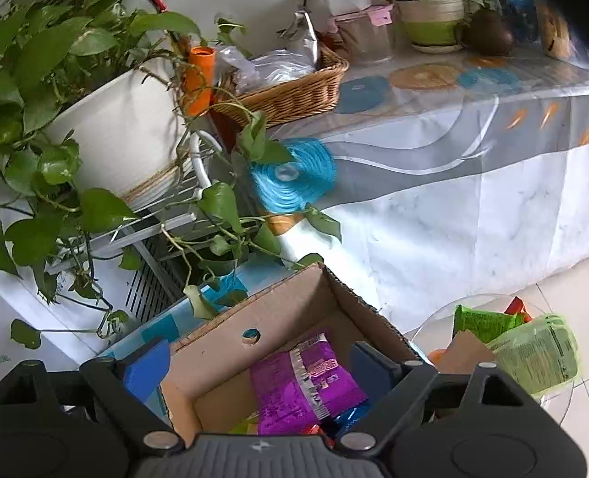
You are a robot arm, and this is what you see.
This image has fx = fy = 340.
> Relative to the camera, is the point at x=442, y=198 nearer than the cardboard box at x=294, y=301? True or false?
False
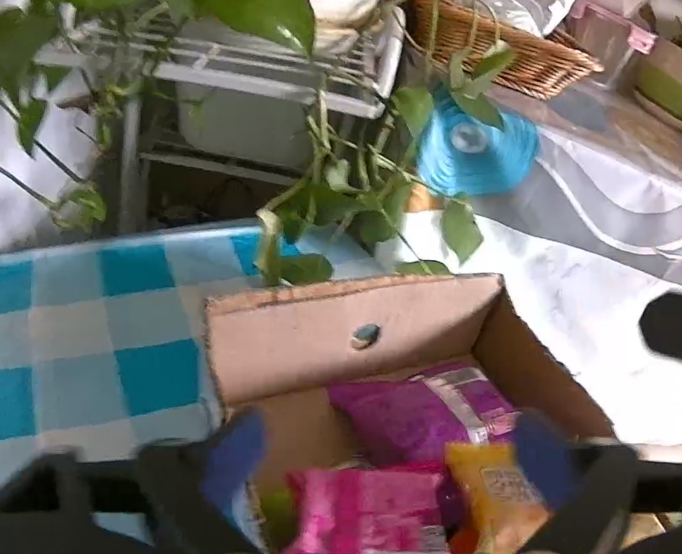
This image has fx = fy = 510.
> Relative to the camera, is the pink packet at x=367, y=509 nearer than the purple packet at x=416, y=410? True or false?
True
